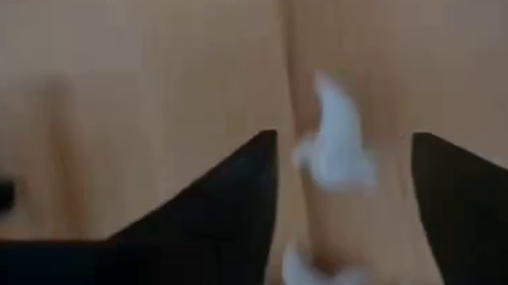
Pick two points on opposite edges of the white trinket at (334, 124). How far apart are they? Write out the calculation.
Actual size ≈ 3.5 cm
Edges: (334, 82), (334, 190)
Apparent size = 190 - 82 = 108 px
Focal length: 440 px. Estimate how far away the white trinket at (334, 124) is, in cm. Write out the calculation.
Depth = focal length * actual size / apparent size = 440 * 3.5 / 108 = 14.3 cm
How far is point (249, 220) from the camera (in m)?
0.071
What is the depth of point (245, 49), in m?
0.135
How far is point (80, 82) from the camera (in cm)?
13.7
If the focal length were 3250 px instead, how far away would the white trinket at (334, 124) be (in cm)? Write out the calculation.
Depth = focal length * actual size / apparent size = 3250 * 3.5 / 108 = 105.3 cm
